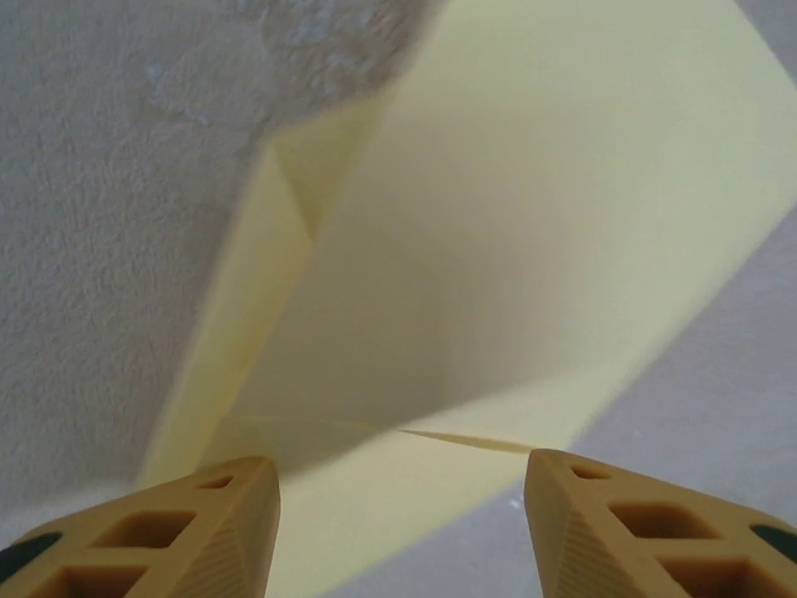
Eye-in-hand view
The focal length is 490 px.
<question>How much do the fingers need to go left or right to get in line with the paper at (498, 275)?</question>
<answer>24 mm to the right or so.</answer>
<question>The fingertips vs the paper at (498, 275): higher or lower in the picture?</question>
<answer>The fingertips are lower in the picture.</answer>
